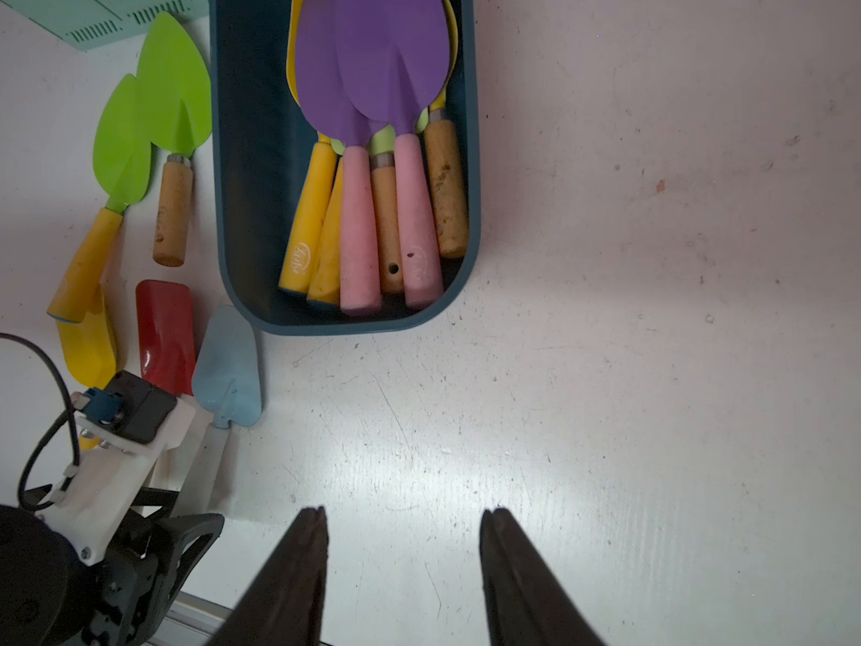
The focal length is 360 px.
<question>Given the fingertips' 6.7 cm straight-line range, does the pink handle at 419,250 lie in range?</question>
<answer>no</answer>
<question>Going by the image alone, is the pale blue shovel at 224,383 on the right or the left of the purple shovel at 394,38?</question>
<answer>left</answer>
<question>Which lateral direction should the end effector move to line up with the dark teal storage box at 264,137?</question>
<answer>left</answer>
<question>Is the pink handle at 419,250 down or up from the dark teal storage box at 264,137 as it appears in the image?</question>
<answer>down</answer>
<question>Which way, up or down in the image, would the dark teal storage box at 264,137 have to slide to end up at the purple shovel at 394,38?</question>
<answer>up</answer>
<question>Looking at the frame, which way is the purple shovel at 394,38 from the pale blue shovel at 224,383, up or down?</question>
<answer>up</answer>
